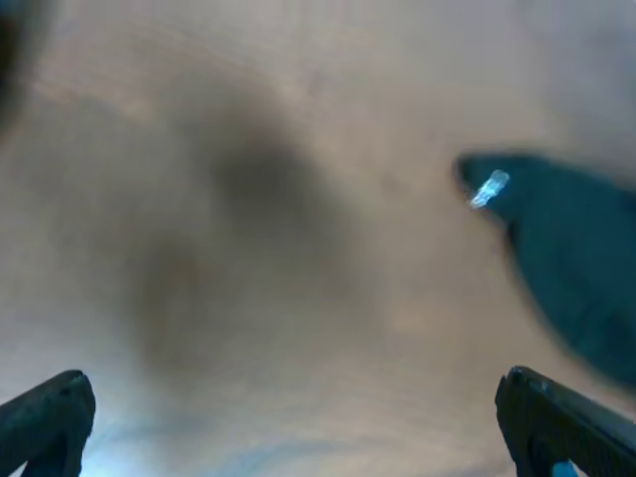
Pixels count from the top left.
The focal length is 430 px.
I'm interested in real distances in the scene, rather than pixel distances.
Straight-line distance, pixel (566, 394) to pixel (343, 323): 8.4 in.
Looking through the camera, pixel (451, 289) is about 12.9 in away.
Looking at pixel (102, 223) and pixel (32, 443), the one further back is pixel (102, 223).
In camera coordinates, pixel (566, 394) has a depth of 3.2 in.
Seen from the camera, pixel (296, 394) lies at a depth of 10.5 in.
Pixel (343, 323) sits 11.5 in from the camera.
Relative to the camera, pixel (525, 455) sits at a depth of 3.4 in.
